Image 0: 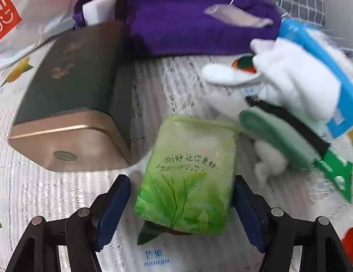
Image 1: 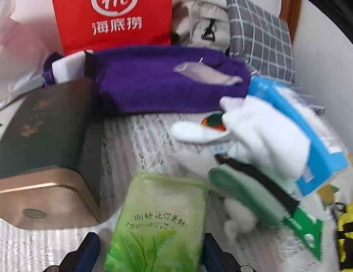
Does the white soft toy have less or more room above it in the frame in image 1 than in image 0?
More.
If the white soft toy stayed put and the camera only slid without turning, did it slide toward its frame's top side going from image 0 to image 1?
Yes.
